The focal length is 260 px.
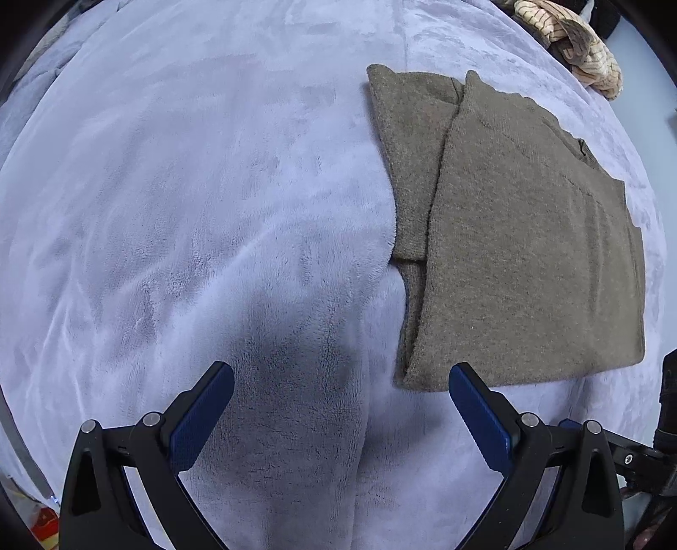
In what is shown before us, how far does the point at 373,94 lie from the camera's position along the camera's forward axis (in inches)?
6.00

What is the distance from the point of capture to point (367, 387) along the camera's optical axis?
0.477 feet

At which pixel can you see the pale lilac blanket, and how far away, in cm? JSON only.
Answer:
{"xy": [191, 191], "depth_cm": 14.2}

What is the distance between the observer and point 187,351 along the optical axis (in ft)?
0.415

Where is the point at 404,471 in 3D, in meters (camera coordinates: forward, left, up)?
(0.144, -0.045, -0.129)

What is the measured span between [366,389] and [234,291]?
9.4cm

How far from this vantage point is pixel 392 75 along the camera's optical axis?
150mm

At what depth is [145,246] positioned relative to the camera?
13.2 centimetres

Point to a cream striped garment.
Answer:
[579, 47]

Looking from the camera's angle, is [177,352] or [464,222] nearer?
[177,352]

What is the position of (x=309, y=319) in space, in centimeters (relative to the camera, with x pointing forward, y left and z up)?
(13.6, 1.6, -1.7)

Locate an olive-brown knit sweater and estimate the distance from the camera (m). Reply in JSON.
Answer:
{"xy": [524, 237], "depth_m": 0.161}

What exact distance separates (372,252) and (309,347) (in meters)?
0.063

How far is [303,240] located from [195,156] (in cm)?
10.2

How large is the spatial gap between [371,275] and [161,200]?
0.474 ft

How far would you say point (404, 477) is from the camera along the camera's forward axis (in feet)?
0.470

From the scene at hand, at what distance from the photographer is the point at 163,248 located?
135 mm

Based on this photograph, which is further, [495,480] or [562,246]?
[562,246]

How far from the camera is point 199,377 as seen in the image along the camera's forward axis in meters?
0.123
